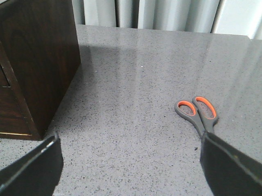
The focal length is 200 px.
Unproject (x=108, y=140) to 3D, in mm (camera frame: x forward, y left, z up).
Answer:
(338, 40, -80)

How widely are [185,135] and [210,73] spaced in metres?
0.220

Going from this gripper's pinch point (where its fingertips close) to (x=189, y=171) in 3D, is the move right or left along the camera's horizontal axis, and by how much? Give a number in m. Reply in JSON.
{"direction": "right", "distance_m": 0.084}

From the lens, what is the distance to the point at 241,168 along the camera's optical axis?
0.246ft

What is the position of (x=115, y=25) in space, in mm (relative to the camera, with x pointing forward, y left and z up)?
(720, 62, 243)

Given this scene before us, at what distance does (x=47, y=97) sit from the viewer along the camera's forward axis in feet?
1.115

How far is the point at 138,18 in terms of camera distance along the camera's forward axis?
691 millimetres

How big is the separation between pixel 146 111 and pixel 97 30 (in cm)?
39.6

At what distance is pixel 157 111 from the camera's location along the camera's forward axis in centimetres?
39.6

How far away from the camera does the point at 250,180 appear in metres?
0.068

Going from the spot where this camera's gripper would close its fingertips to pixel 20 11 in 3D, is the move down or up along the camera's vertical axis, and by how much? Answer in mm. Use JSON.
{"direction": "up", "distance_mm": 134}

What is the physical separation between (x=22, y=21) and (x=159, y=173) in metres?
0.278

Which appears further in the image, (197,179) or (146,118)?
(146,118)

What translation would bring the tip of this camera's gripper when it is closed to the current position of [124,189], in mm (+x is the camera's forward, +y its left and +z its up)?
(161, 12, -101)

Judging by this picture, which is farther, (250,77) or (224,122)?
(250,77)

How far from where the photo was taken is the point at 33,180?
0.262ft

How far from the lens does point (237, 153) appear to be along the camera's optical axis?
8.7 cm

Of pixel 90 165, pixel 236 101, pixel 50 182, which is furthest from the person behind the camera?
pixel 236 101

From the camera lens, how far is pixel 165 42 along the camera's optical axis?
62.6cm

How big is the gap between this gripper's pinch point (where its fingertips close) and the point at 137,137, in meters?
0.232

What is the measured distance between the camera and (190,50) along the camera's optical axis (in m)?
0.596

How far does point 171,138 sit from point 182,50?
1.081 feet

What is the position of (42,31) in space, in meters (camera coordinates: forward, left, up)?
(0.310, 0.137, 0.095)

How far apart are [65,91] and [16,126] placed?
0.133 metres

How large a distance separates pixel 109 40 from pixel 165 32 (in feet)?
0.656

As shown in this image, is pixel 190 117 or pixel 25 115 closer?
pixel 25 115

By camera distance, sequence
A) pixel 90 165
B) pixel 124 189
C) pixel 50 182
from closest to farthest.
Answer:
pixel 50 182 < pixel 124 189 < pixel 90 165
